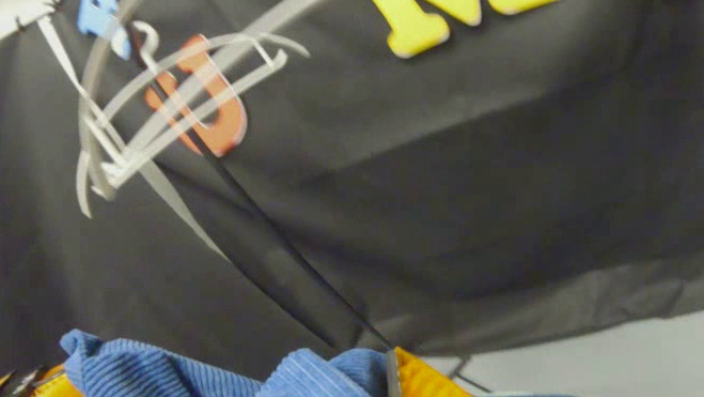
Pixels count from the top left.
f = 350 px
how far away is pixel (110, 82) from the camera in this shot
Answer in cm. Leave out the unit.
74.1

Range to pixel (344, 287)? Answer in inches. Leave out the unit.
39.7

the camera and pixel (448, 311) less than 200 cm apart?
Yes

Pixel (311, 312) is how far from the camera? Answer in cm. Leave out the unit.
102.1

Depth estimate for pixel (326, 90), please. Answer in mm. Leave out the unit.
651

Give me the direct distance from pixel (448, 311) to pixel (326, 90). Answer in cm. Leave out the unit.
84.6

